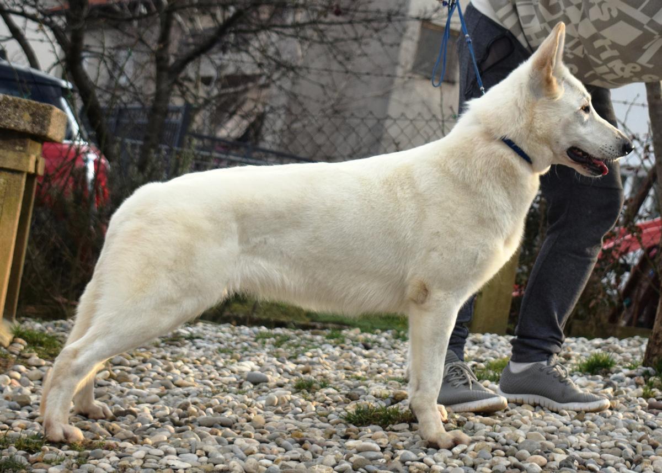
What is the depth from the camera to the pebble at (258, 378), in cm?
437.5
